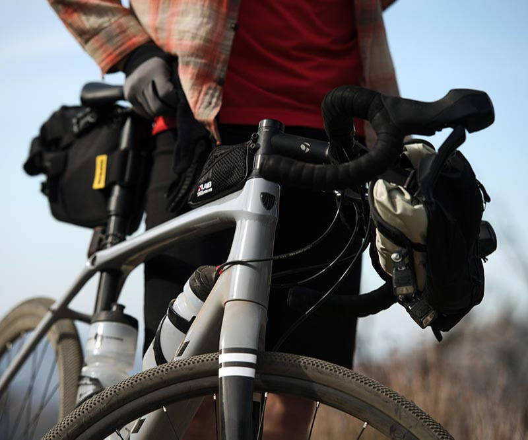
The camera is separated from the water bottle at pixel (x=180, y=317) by 1.80 m.
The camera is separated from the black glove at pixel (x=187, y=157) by 2.07 m.
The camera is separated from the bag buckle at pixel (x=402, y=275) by 1.52 m.
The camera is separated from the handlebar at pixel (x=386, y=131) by 1.46 m.
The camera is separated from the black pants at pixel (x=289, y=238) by 2.09 m.
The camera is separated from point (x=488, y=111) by 1.46 m.
